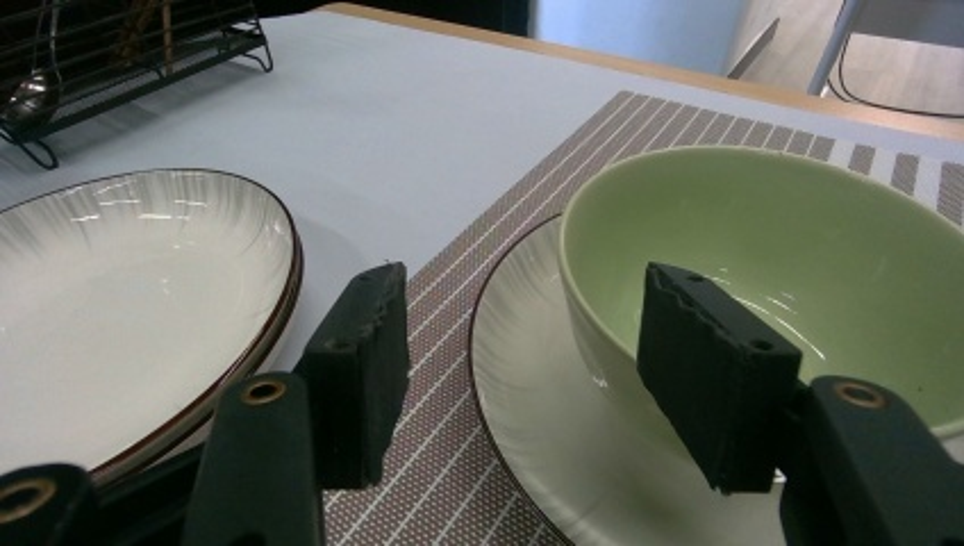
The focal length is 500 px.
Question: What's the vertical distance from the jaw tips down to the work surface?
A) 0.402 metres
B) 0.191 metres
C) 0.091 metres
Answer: C

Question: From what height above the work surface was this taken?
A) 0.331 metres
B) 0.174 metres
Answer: B

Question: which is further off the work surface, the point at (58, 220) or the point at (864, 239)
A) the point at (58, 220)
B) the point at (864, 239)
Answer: B

